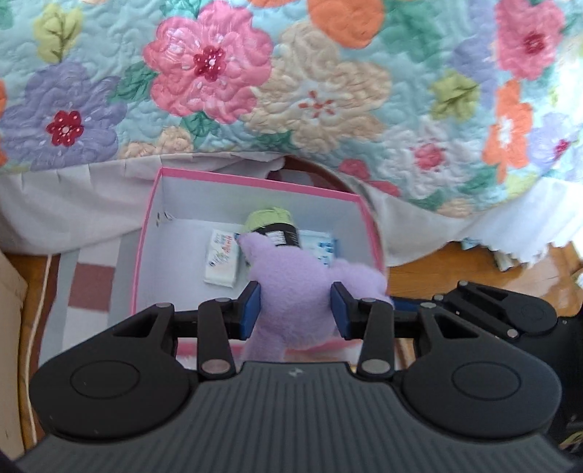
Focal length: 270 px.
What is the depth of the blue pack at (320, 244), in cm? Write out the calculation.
Physical size ≈ 7.2 cm
Edge pixels: (300, 229), (335, 255)
Apparent size = √((335 − 300)² + (255 − 229)²) = 44 px
Depth = focal length × physical size ÷ apparent size = 270 × 7.2 ÷ 44 = 44.2 cm
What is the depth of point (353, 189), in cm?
39.9
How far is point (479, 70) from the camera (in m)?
0.210
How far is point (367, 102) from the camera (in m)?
0.267
